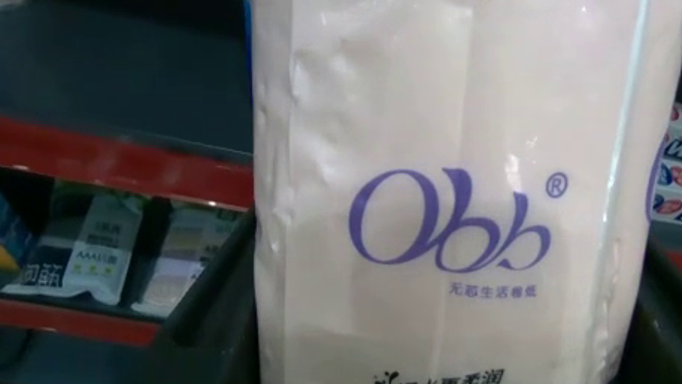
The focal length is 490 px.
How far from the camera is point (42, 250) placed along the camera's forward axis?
737 mm

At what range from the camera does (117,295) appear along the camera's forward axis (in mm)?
722

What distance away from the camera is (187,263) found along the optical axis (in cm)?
76.3

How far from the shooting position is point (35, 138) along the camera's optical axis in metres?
0.390

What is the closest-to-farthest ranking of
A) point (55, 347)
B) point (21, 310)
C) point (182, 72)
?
point (182, 72) < point (21, 310) < point (55, 347)

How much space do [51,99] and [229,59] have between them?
141 millimetres

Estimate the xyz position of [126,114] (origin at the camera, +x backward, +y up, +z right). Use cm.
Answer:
(-40.1, 6.0, -16.5)

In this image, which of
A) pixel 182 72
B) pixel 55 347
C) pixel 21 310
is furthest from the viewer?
pixel 55 347

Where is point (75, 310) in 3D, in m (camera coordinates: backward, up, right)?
(-0.713, -0.167, -0.369)

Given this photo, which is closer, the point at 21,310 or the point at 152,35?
the point at 152,35

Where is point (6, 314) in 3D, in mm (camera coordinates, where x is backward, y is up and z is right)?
(-732, -175, -471)

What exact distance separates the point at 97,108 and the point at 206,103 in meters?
0.080

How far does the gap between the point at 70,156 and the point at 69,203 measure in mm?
443

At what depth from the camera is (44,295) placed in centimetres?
70.9

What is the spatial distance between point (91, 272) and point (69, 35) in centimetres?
39.5

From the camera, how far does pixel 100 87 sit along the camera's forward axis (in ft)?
1.359

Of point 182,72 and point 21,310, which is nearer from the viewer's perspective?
point 182,72

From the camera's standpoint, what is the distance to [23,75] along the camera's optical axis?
0.410 metres

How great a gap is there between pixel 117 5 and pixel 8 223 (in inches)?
15.56

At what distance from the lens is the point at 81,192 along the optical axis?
0.793 meters

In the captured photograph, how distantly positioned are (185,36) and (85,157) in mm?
144

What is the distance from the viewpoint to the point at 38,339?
1.036 metres
